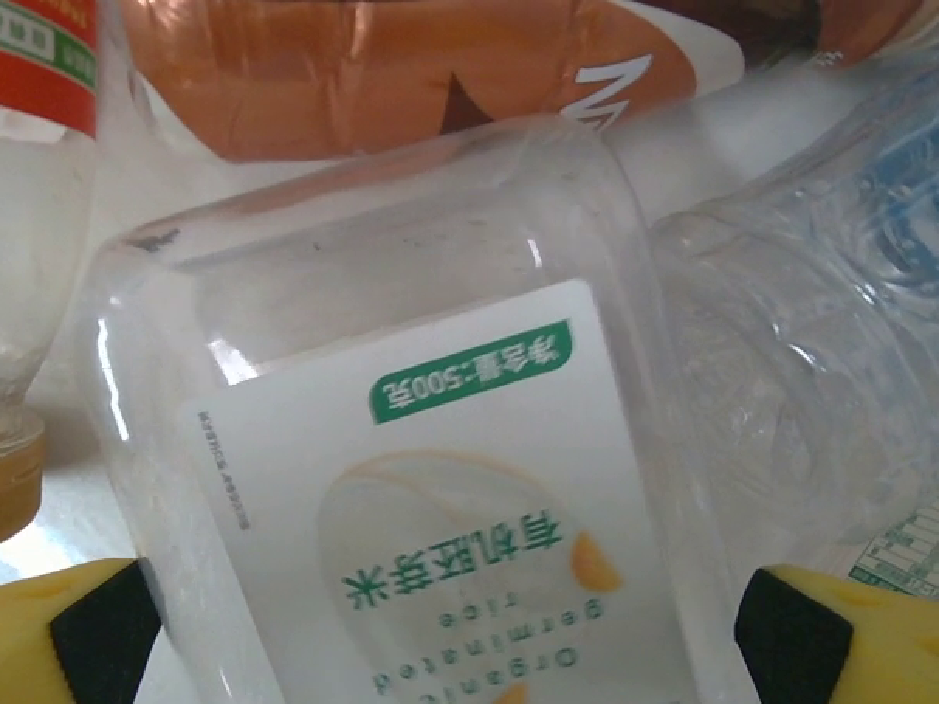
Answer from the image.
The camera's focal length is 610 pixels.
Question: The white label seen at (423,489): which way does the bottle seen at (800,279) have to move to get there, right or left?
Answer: left

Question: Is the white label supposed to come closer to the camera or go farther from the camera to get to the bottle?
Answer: farther

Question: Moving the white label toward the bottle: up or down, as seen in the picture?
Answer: up

